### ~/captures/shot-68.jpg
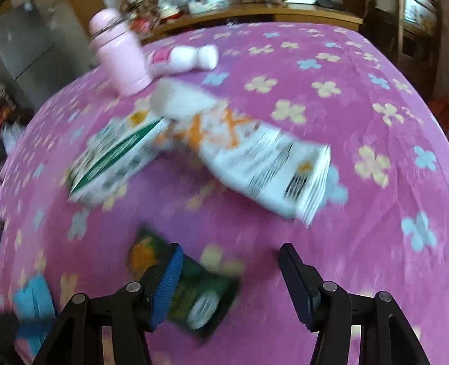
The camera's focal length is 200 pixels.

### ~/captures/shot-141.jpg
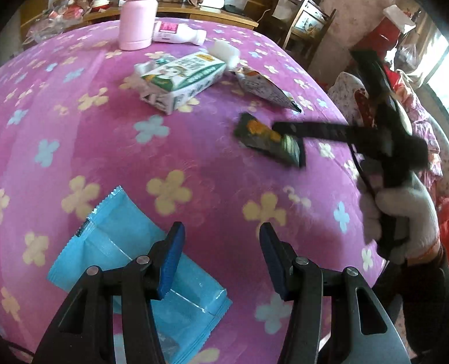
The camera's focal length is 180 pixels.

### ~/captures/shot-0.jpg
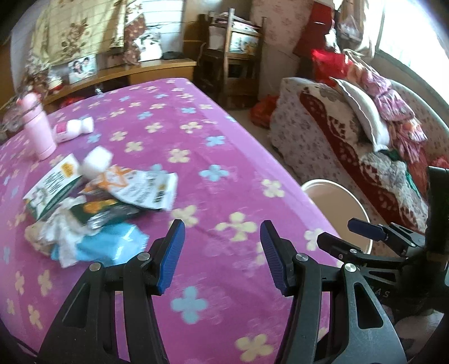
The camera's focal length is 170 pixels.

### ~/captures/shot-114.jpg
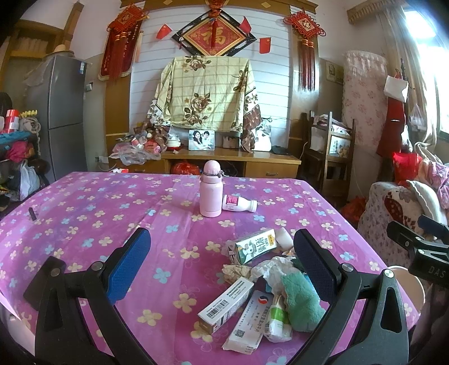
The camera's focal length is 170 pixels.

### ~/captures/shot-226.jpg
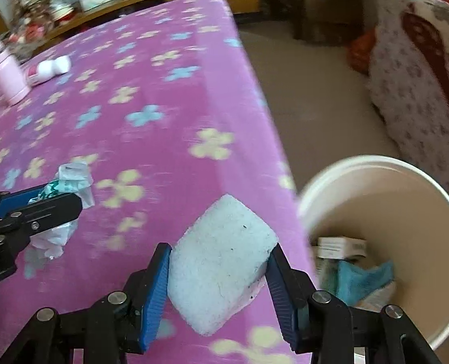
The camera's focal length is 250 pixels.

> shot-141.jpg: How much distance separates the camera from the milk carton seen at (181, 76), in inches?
6.5
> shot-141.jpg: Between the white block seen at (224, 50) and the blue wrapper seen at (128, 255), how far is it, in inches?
10.8
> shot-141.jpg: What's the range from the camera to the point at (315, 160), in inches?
9.0
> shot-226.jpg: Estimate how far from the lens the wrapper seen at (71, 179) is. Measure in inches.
5.4
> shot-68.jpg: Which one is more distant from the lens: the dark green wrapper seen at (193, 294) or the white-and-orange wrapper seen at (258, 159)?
white-and-orange wrapper
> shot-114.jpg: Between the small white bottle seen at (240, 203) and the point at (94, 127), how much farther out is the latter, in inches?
41.6
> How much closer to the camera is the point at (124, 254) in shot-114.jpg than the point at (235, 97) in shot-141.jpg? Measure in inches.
6.4
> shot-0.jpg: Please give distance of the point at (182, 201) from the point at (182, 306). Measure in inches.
5.5
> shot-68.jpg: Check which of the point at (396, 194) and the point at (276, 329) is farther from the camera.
point at (396, 194)
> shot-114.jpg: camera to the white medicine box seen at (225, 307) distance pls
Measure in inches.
8.0
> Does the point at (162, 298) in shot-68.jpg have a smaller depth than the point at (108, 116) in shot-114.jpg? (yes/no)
yes
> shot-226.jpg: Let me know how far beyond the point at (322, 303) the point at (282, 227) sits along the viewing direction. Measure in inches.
4.2
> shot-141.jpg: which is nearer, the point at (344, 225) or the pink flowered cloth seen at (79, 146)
pink flowered cloth seen at (79, 146)
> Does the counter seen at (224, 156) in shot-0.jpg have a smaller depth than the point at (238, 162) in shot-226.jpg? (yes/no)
no
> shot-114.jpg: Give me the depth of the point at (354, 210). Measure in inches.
45.8
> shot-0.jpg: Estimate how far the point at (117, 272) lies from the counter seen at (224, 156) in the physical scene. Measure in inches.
10.4
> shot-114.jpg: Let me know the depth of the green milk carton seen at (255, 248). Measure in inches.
13.2
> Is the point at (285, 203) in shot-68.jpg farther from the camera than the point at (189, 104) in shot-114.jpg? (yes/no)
no
